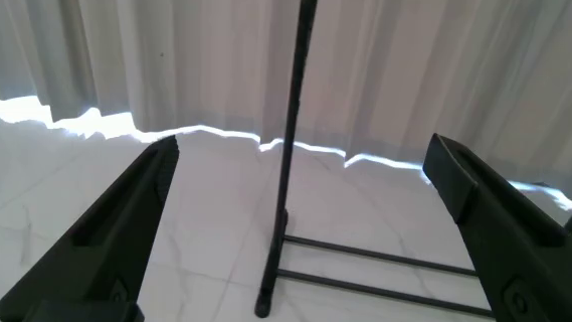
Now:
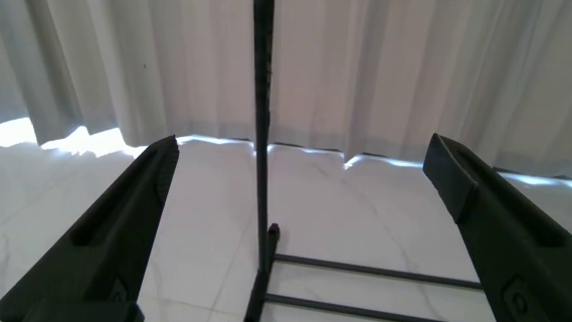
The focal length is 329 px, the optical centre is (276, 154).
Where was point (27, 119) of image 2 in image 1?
[35, 96]
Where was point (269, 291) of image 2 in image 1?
[281, 267]
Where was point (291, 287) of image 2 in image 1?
[299, 264]
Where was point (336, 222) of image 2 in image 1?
[339, 212]
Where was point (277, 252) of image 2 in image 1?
[287, 233]
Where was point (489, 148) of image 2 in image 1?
[480, 153]
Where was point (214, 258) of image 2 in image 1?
[227, 236]
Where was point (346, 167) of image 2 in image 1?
[346, 165]
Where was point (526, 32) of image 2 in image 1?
[518, 49]
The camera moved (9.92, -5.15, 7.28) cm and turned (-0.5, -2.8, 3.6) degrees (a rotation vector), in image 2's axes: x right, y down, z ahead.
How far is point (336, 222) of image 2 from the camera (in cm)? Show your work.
In image 1: (339, 212)
Lens distortion: small
Corrected for the turn = (339, 212) rotated by (0.5, 2.8, -3.6) degrees = (359, 205)
Disparity in x = 359 - 336 = 23 px
Pixels from centre = 359 - 276 = 83 px
Depth = (focal length · move right - pixels from centre · move ahead) / disparity = (329 · 9.92 - 83 · 7.28) / 23 = (3263.68 - 604.24) / 23 = 2659.44 / 23 = 115.6 cm
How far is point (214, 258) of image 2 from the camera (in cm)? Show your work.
In image 1: (227, 236)
Lens distortion: small
Corrected for the turn = (227, 236) rotated by (0.5, 2.8, -3.6) degrees = (249, 235)
Disparity in x = 249 - 214 = 35 px
Pixels from centre = 249 - 276 = -27 px
Depth = (focal length · move right - pixels from centre · move ahead) / disparity = (329 · 9.92 - (-27) · 7.28) / 35 = (3263.68 - (-196.56)) / 35 = 3460.24 / 35 = 98.9 cm
